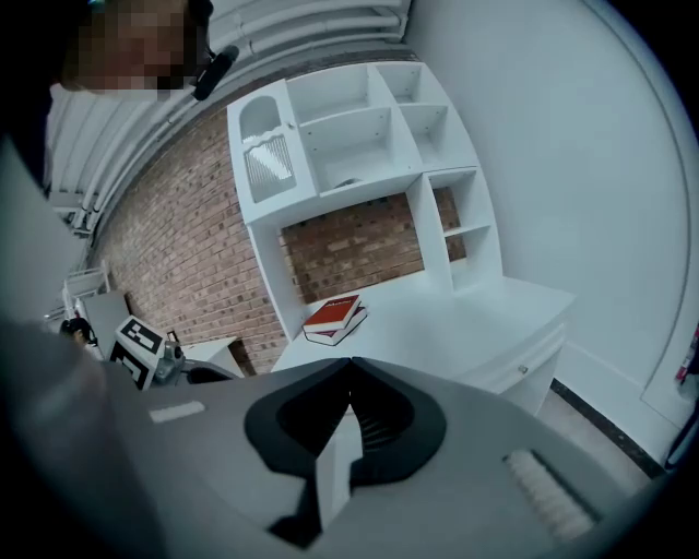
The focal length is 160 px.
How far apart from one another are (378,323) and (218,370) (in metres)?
0.512

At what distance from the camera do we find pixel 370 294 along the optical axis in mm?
851

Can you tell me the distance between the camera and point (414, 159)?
0.547 metres

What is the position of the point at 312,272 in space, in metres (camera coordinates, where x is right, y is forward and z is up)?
(-0.220, 0.912, 0.026)

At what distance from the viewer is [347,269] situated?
0.910 m

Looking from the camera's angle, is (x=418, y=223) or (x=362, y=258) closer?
(x=418, y=223)

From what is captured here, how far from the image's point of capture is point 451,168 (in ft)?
1.757

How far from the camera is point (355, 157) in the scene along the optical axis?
0.739 meters

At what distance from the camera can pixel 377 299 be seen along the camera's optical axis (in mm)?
841

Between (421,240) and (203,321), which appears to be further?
(203,321)

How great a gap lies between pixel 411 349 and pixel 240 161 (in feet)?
2.930

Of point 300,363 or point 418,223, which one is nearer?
point 300,363

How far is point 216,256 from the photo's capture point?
886 mm

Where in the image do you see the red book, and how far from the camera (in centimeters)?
[333,312], 62.7 centimeters

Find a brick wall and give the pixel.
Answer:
(187,262)

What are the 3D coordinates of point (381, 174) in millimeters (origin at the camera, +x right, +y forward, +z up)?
(150, 754, 523)

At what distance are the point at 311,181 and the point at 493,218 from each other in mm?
760

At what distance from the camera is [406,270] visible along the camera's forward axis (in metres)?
0.915

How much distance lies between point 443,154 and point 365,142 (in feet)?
1.351
